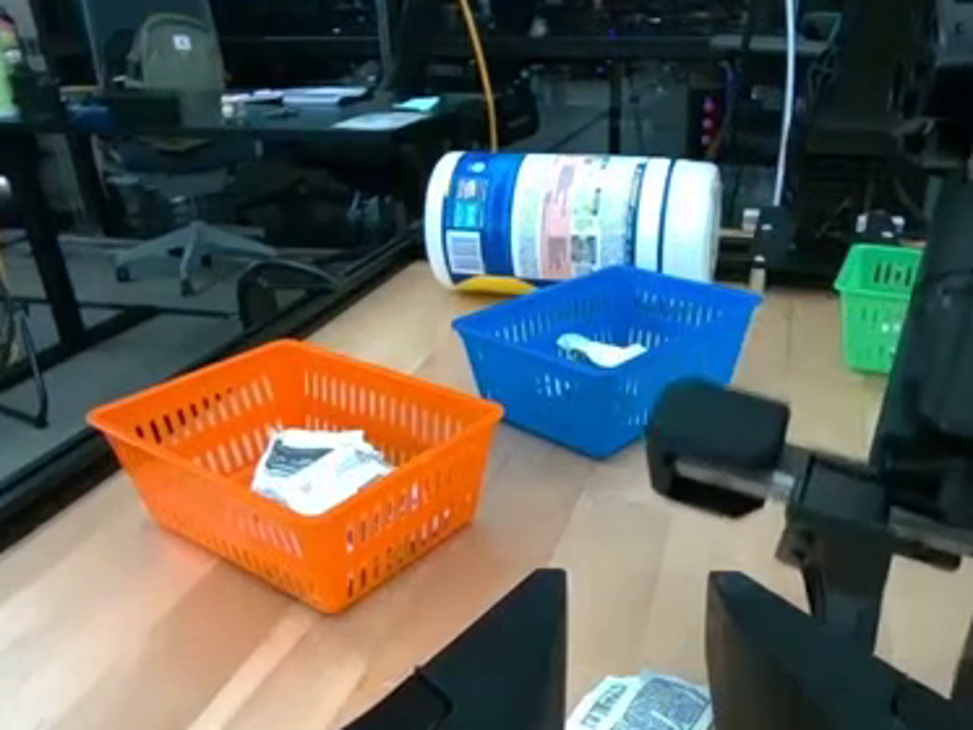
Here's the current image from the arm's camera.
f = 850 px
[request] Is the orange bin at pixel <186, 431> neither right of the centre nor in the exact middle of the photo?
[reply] yes
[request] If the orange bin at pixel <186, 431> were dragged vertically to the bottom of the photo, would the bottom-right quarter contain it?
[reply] no
